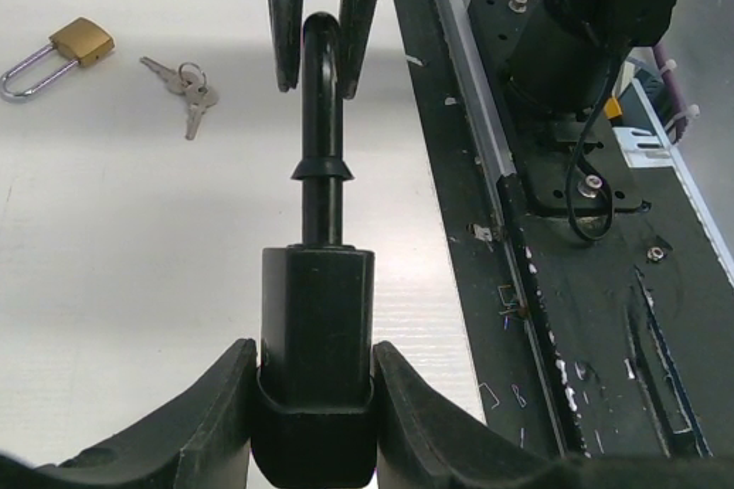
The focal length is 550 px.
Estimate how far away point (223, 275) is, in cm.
28.5
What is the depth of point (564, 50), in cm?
31.9
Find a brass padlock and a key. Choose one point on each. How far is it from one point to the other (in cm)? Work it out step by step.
Brass padlock: at (82, 41), depth ≈ 34.0 cm
Key: at (201, 98), depth ≈ 34.1 cm
Difference across the image ≈ 8.3 cm
Depth difference = 34.1 − 34.0 = 0.1 cm
Total distance = √(difference across the image² + depth difference²) = √(8.3² + 0.1²) = 8.3 cm
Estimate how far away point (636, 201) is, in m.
0.329
